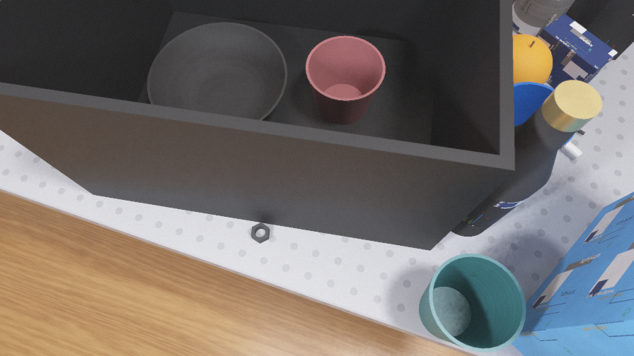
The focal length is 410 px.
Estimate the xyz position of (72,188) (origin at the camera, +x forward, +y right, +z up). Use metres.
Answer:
(0.497, -0.294, -0.013)

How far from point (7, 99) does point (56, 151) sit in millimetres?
89

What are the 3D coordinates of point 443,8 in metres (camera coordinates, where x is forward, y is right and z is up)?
(0.515, 0.157, 0.211)

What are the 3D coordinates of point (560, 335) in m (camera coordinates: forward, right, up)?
(0.331, 0.195, -0.127)

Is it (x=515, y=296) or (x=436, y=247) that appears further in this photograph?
(x=436, y=247)

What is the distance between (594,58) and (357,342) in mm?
874

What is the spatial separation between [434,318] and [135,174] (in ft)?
0.993

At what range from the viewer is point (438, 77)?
0.529 meters

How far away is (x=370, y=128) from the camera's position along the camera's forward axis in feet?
1.712

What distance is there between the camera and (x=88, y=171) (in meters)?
0.413

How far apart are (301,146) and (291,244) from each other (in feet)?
0.690

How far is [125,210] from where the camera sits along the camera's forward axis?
48.5 cm

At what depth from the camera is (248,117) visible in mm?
523

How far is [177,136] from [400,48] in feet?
1.240

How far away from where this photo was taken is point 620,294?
283 mm

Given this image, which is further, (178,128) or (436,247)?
(436,247)

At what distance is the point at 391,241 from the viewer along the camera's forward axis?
1.501 feet

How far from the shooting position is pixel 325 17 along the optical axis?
562 mm

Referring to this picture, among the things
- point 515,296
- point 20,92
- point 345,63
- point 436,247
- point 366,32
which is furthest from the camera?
point 366,32

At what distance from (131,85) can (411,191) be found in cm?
38.9

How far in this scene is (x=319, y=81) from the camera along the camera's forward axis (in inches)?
20.36

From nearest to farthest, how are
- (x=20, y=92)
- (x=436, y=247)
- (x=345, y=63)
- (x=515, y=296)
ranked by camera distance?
(x=20, y=92) → (x=515, y=296) → (x=436, y=247) → (x=345, y=63)

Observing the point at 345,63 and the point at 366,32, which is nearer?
the point at 345,63
